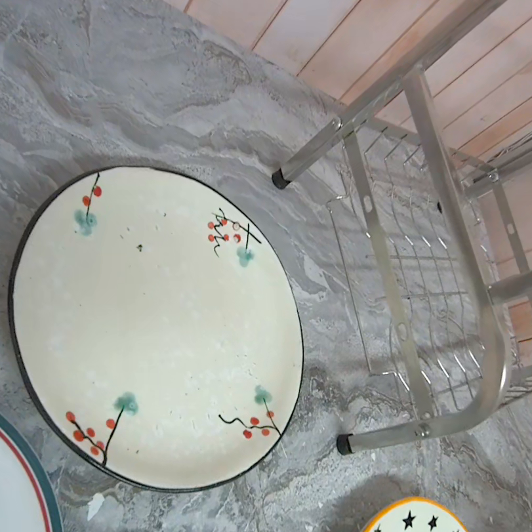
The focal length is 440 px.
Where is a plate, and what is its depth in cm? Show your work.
Position in the image: (155, 325)
Edges: (114, 168), (198, 488)
Apparent size = sqrt((198 - 114)^2 + (488 - 168)^2) = 331 px
Actual size: about 19.2 cm
Depth = focal length * actual size / apparent size = 440 * 19.2 / 331 = 25.5 cm
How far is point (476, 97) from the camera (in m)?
0.584
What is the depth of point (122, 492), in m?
0.249
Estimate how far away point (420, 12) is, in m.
0.451
